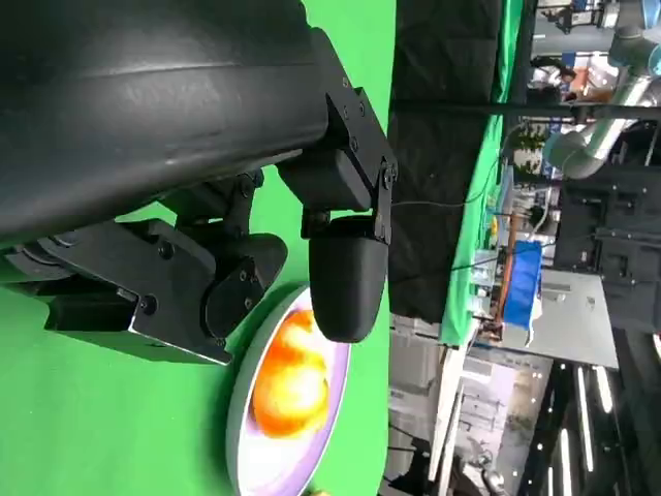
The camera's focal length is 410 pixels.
The nearer to the camera, of the spot at <307, 394> and the plate seen at <240, 419>, is the plate seen at <240, 419>.
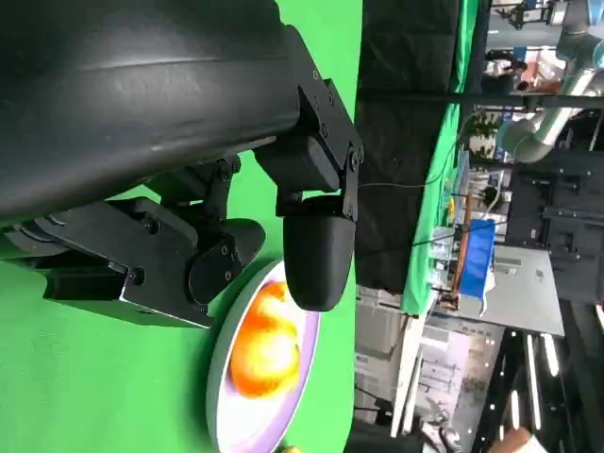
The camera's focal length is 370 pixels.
The nearer to the camera, of the spot at <519, 313> and the spot at <479, 369>, is the spot at <519, 313>.
